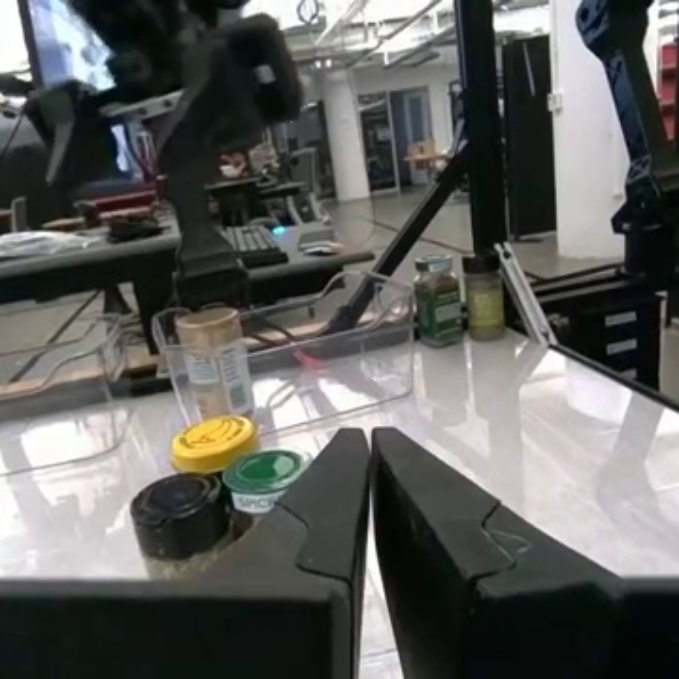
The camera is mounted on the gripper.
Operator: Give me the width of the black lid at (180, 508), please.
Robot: 43 mm.
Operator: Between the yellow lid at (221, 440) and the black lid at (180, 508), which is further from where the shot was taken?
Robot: The yellow lid.
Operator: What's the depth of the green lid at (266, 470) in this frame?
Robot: 299 mm.
